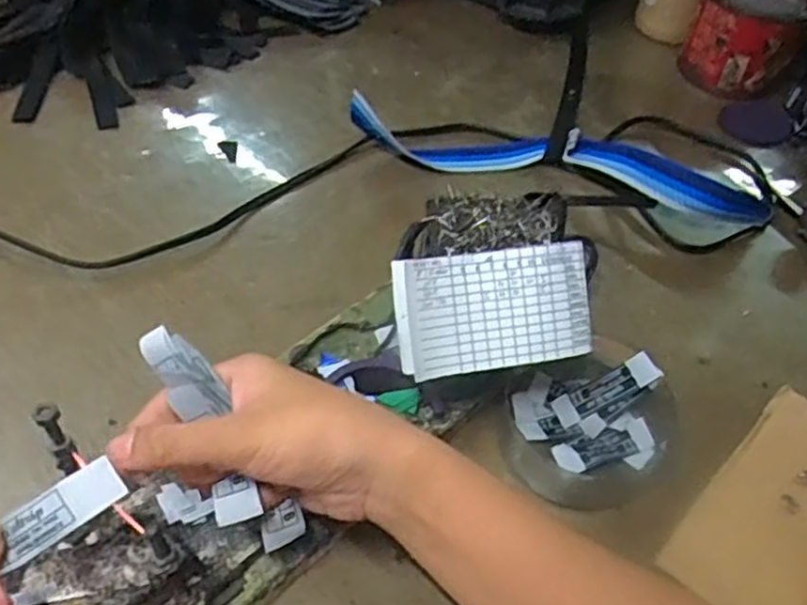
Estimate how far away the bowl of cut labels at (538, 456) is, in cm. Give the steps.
Opposite edges: (499, 424), (677, 423)
True span ≈ 10.5 cm
Span in pixels = √((677 - 499)² + (424 - 423)²) = 178 px
Focal length ≈ 730 px
Distance = focal length × true span / span in pixels = 730 × 10.5 / 178 = 43.1 cm
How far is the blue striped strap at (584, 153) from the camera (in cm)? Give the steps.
Opposite edges: (352, 121), (768, 202)
True span ≈ 34.9 cm
Span in pixels = √((768 - 352)² + (202 - 121)²) = 424 px
Distance = focal length × true span / span in pixels = 730 × 34.9 / 424 = 60.1 cm
